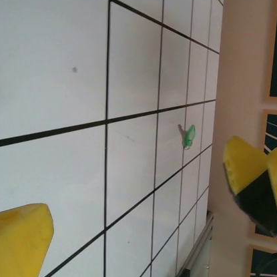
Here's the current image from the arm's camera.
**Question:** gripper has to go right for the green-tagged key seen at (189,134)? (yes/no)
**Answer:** Yes

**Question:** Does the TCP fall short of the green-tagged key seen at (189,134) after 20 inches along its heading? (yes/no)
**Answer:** No

